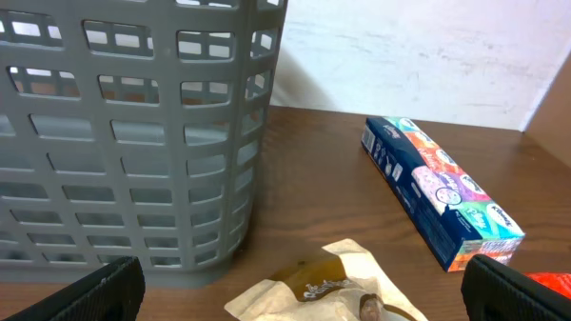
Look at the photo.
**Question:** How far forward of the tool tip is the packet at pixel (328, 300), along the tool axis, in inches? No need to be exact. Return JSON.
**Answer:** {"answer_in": 4}

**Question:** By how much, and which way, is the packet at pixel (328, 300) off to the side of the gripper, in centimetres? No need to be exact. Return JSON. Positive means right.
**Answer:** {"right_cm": 2}

